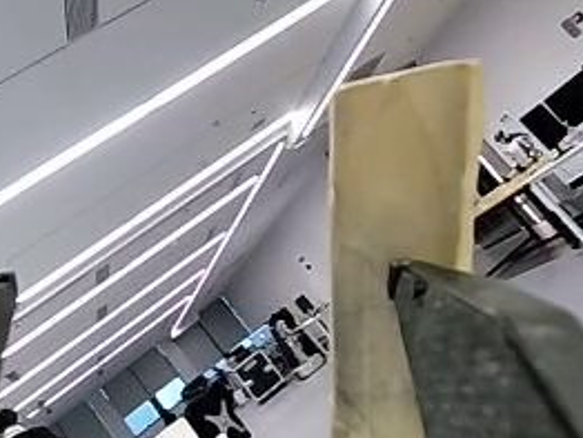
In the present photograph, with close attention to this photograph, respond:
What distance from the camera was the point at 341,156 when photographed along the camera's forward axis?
0.369 feet

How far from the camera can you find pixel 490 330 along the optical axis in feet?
0.243

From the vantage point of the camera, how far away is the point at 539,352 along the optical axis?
70 mm

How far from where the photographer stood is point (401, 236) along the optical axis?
10.7 cm

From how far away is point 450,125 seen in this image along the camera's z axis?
10.6 cm

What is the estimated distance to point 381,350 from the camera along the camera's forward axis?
110 millimetres

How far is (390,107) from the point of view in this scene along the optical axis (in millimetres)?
110

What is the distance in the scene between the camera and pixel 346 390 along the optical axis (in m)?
0.115
